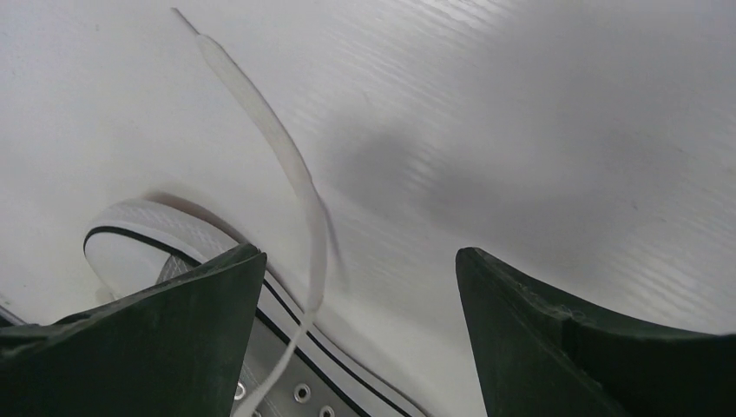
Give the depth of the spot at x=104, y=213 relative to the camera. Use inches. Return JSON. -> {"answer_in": 8.0}
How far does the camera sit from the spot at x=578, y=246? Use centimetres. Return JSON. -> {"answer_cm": 15.5}
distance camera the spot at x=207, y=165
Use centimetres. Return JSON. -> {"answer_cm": 20.3}
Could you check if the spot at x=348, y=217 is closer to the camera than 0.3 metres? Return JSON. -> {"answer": true}
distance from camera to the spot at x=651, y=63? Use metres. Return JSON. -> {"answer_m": 0.124}
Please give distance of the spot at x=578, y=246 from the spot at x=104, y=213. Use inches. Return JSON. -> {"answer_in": 9.3}
